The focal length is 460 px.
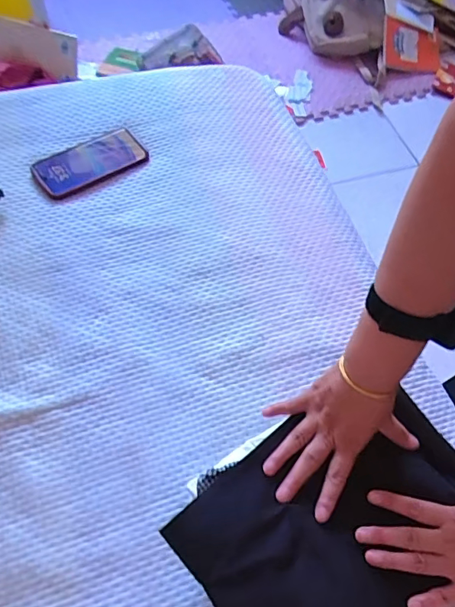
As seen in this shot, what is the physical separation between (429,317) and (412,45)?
1793 mm

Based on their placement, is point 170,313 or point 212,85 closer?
point 170,313

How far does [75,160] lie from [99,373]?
385mm

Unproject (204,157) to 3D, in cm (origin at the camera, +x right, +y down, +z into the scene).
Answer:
(-3.6, -23.7, 78.0)

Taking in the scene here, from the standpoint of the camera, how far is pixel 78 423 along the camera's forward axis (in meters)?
0.535

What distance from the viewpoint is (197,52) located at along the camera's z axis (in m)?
1.596

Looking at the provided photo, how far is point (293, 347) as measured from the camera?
585 mm

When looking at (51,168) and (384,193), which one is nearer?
(51,168)

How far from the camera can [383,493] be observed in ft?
1.494

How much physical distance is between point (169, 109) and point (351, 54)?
4.108 feet

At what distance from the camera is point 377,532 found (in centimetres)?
43.9

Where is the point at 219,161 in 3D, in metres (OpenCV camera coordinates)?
(-0.011, -0.228, 0.774)

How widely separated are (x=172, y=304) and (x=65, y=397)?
179 millimetres

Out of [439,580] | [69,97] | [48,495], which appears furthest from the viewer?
[69,97]

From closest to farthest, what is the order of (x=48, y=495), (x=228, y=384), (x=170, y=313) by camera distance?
(x=48, y=495) → (x=228, y=384) → (x=170, y=313)

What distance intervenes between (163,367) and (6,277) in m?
0.258

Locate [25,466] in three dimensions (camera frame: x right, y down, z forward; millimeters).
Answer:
(-224, 182, 508)

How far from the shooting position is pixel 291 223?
2.314 feet

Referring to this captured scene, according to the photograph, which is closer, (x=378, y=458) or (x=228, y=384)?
(x=378, y=458)

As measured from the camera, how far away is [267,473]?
1.537 ft

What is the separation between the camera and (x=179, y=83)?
0.897m

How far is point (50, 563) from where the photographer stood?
0.456 m

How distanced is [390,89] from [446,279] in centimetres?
163.5
